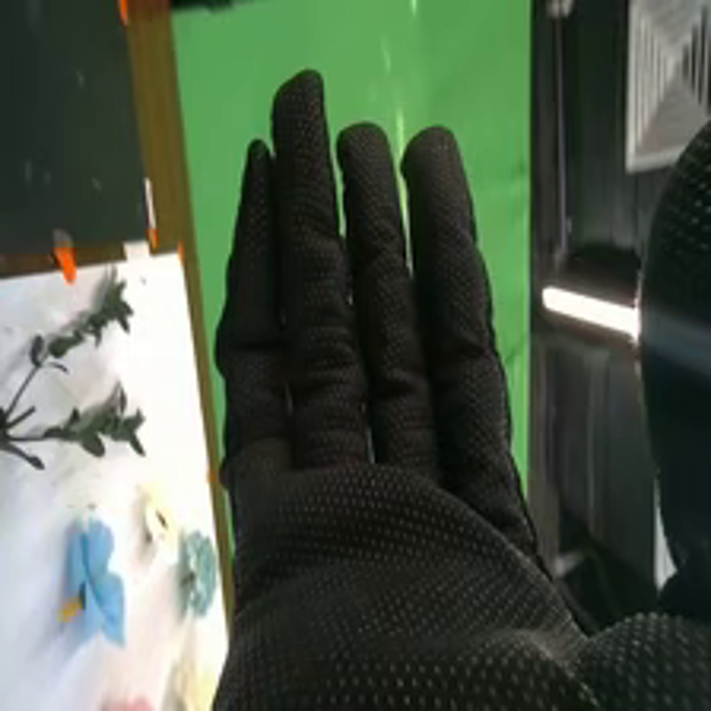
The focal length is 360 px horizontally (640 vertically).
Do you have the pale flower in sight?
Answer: Yes
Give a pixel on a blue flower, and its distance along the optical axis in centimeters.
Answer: <99, 585>, 23 cm
